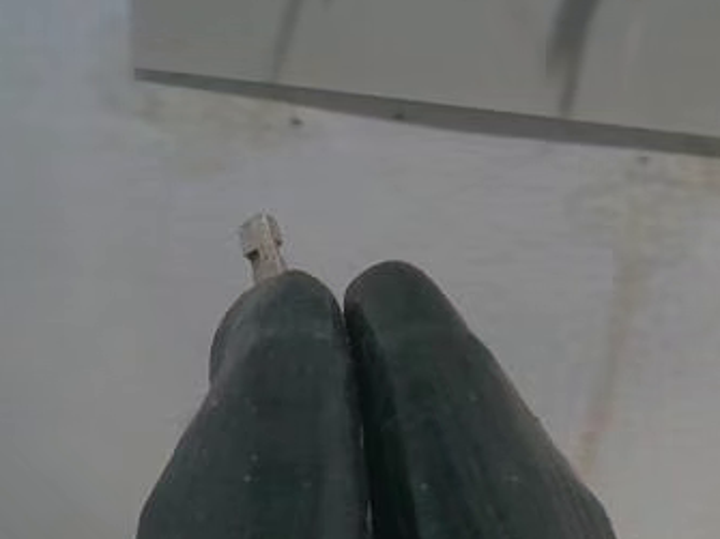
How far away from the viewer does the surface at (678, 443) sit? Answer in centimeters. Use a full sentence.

Relative to the camera, the surface at (678, 443) sits at a depth of 46.9 centimetres.

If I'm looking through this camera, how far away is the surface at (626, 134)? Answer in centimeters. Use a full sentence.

The depth of the surface at (626, 134) is 41.4 centimetres.

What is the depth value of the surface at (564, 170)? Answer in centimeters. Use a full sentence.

Along the camera's viewing axis, the surface at (564, 170) is 42.6 centimetres out.

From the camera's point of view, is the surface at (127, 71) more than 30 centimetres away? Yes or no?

Yes

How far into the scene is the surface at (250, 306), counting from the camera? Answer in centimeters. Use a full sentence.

The distance between the lens and the surface at (250, 306) is 8.9 centimetres.

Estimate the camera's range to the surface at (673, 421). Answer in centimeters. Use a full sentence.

The surface at (673, 421) is at a depth of 46.5 centimetres.

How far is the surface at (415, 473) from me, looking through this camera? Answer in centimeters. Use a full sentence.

The surface at (415, 473) sits 6.5 centimetres from the camera.

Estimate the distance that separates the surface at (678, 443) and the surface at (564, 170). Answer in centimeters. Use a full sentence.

A straight line from the surface at (678, 443) to the surface at (564, 170) would be 15.8 centimetres long.

